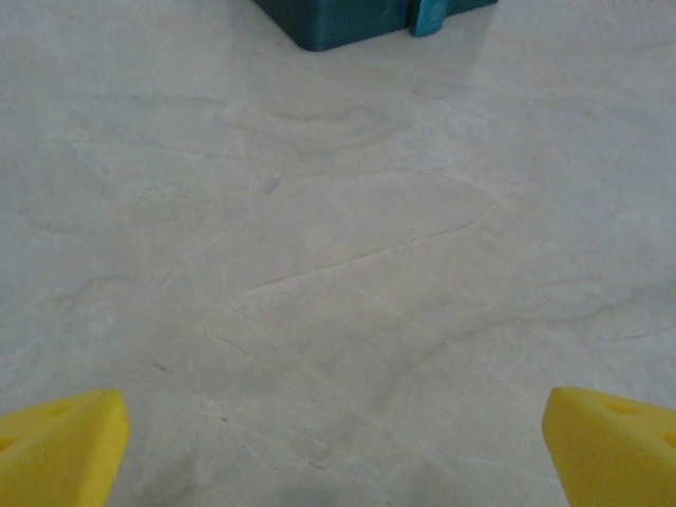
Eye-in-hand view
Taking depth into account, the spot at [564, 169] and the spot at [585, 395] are 15.9 centimeters apart.
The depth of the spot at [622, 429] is 7.0 centimeters.
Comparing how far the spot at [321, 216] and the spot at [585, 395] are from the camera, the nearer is the spot at [585, 395].
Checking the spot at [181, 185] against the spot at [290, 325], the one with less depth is the spot at [290, 325].
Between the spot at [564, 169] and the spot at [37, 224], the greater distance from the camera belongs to the spot at [564, 169].
